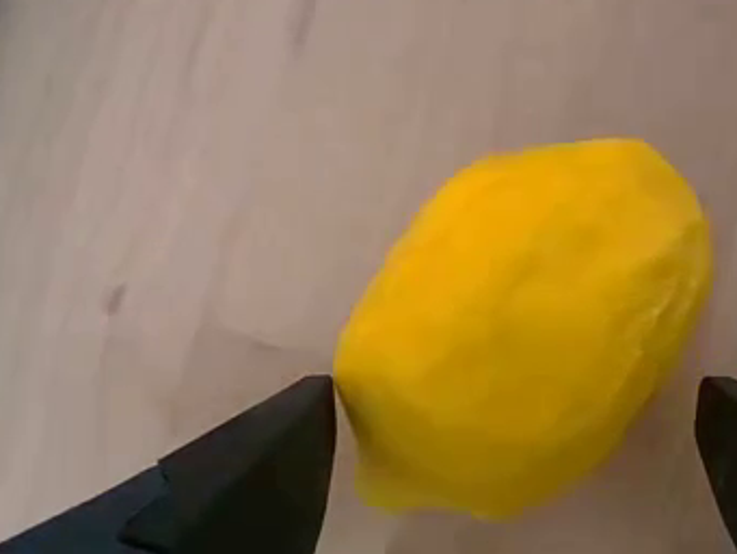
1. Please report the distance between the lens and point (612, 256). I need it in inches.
3.5in
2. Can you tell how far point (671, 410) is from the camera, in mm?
127mm
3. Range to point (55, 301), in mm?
144mm
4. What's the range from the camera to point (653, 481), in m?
0.127m
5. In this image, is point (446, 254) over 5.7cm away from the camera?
yes
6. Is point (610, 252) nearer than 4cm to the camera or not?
no
